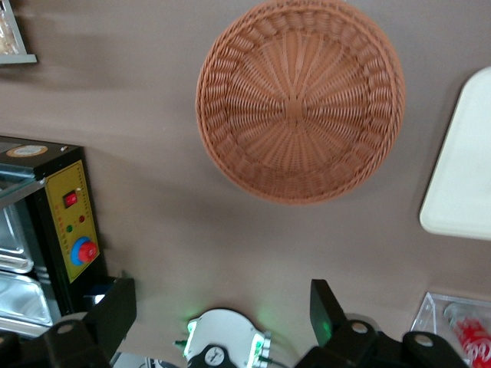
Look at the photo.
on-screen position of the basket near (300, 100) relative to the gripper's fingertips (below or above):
above
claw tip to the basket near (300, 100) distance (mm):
361
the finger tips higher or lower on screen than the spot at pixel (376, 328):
higher
